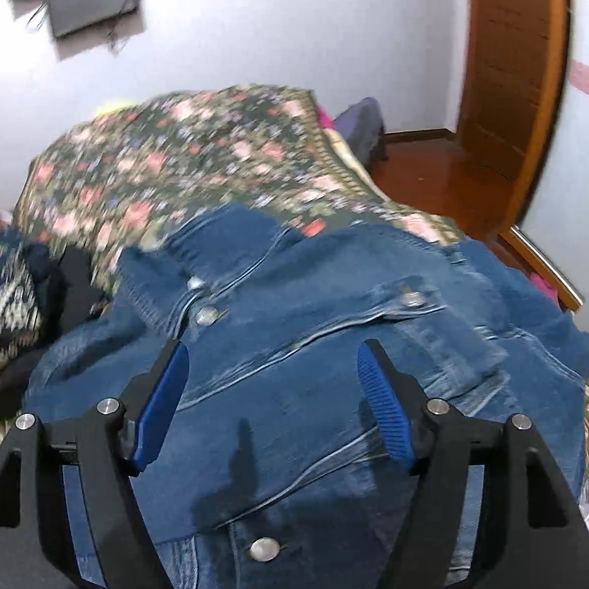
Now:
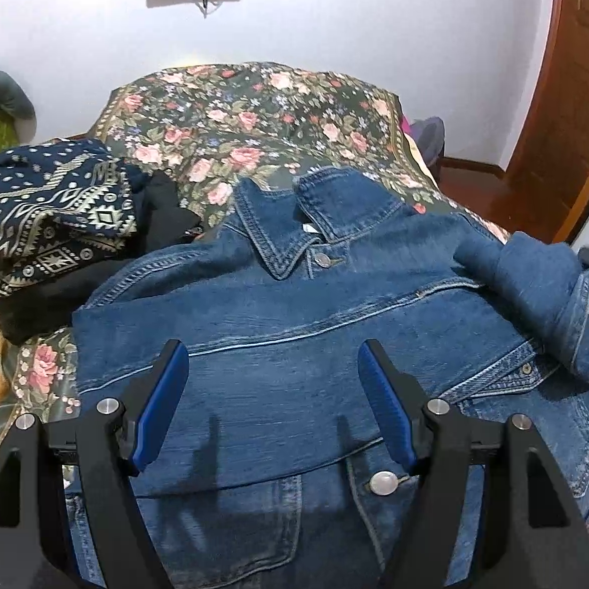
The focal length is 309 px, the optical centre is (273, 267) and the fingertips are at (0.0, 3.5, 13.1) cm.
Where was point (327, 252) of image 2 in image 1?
[212, 306]
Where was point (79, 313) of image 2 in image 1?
[26, 398]
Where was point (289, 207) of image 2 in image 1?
[172, 264]
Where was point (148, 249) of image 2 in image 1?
[62, 333]
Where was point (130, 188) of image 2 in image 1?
[34, 280]
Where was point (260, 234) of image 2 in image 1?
[144, 303]
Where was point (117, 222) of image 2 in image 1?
[26, 320]
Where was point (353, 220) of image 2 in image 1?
[234, 264]
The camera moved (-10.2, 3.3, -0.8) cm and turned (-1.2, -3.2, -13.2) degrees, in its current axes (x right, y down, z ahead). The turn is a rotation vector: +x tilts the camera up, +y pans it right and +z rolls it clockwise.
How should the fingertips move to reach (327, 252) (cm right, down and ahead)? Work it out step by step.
In image 1: (212, 306)
Lens distortion: small
Without the rotation = (212, 306) rotated by (1.2, 3.2, 13.2) degrees = (223, 286)
Shift in x = 223 - 327 = -104 px
Pixels from centre = 223 - 273 = -50 px
Depth = (focal length × move right - pixels from centre × move ahead) / shift = (309 × (-10.2) - (-50) × (-0.8)) / (-104) = (-3151.8 - 40) / (-104) = -3191.8 / (-104) = 30.7 cm
Right of the camera ≈ 5.5 cm
Down from the camera ≈ -1.4 cm
Offset = (right, down, depth) - fingertips = (5.5, -1.4, 30.7) - (0.0, 3.5, 13.1) = (5.5, -4.9, 17.6) cm
If I closed now, would that point be between the fingertips? no
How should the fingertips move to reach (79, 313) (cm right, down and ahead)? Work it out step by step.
In image 1: (26, 398)
Lens distortion: too large to triangulate
Depth ≈ 27.7 cm
Right of the camera ≈ -20.5 cm
Down from the camera ≈ 4.9 cm
Offset = (right, down, depth) - fingertips = (-20.5, 4.9, 27.7) - (0.0, 3.5, 13.1) = (-20.5, 1.4, 14.6) cm
If I closed now, would that point be between the fingertips? no
